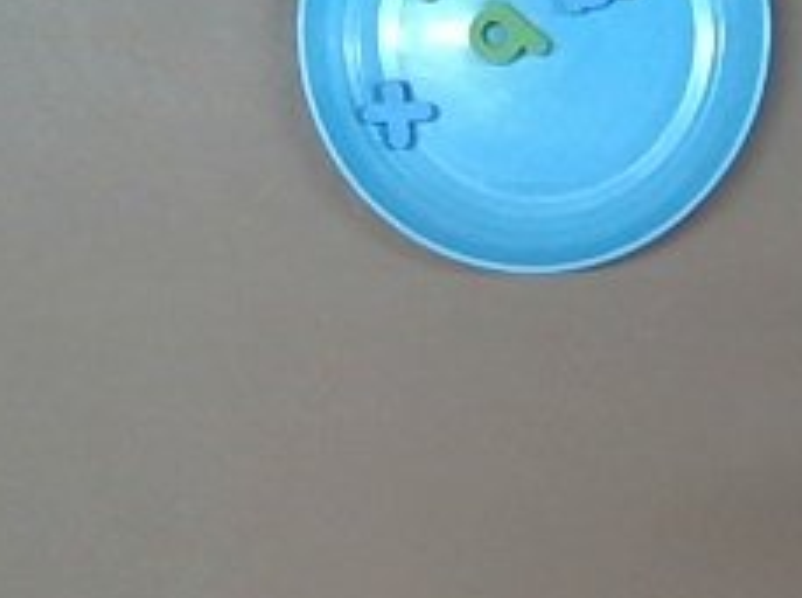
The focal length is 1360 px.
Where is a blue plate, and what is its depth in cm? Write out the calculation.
Location: (534, 12)
Endpoints: (302, 29), (768, 29)
Apparent size = 768 - 302 = 466 px
Actual size ≈ 19.7 cm
Depth = focal length × actual size / apparent size = 1360 × 19.7 / 466 = 57.5 cm
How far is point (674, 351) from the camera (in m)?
0.618
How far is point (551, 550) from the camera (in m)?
0.638
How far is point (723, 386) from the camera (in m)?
0.620
